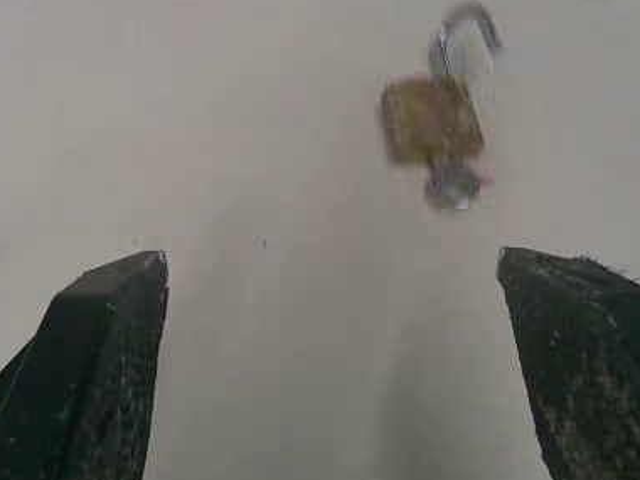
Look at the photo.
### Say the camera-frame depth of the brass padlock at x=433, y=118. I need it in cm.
Approximately 18.1 centimetres.

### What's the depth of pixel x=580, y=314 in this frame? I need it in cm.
Estimated at 8.0 centimetres.

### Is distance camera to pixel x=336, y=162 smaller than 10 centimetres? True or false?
False

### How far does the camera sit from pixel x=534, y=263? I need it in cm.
It's roughly 9.6 centimetres from the lens.

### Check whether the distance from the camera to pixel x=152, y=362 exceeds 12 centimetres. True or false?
False

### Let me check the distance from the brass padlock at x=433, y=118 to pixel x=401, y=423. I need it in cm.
Somewhere around 8.5 centimetres.

